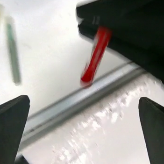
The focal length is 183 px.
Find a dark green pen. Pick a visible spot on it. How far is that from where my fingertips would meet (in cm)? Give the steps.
Where the fingertips would meet: pixel (82, 99), depth ≈ 14.9 cm
Dark green pen: pixel (13, 57), depth ≈ 31.9 cm
Forward = object depth − fingertip depth = 31.9 − 14.9 = 17.0 cm
Right of the fingertips ≈ -12.8 cm
Down from the fingertips ≈ -5.5 cm
Total distance = √(forward² + right² + down²) = √(17.0² + (-12.8)² + (-5.5)²) = 22.0 cm
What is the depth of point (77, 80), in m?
0.380
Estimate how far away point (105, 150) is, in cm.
45.4
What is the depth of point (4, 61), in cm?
31.6
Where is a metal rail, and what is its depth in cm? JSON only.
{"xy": [82, 99], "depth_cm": 39.7}
